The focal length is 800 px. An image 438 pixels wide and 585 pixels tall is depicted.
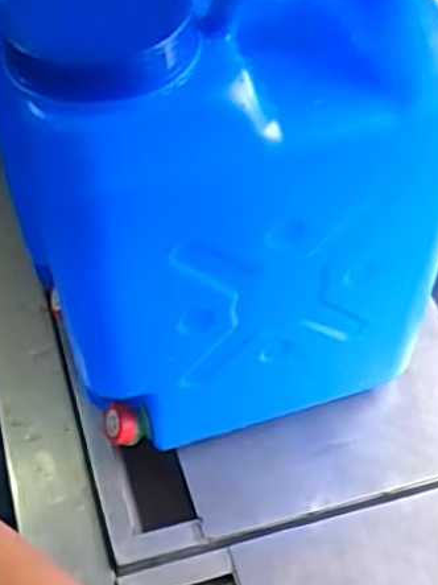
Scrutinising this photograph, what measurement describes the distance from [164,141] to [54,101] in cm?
7.0

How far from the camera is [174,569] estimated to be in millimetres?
707

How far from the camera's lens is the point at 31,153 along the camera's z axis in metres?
0.532

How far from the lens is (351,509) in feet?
2.449

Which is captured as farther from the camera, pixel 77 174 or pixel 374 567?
pixel 374 567

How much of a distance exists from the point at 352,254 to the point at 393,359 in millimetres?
174

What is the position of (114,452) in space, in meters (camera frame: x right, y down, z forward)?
(-0.103, 0.157, 0.777)

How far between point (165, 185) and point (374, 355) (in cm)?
31.8

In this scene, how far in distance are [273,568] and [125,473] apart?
0.173m

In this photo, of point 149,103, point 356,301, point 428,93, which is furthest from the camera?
point 356,301

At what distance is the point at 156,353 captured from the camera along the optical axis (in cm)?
64.4

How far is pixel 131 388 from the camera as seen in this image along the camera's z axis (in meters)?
0.672

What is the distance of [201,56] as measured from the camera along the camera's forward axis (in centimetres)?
52.0

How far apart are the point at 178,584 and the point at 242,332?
0.238m

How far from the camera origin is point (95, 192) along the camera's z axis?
1.733 ft

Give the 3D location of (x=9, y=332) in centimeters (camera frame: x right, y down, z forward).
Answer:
(-23.1, 4.4, 87.9)

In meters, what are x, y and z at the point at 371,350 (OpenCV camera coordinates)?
(0.139, 0.054, 0.745)

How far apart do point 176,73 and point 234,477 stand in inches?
15.87

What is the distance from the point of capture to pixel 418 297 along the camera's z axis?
2.355 feet

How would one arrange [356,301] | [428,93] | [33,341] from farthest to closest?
1. [33,341]
2. [356,301]
3. [428,93]

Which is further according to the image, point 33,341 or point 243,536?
point 33,341

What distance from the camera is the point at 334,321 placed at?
698 millimetres
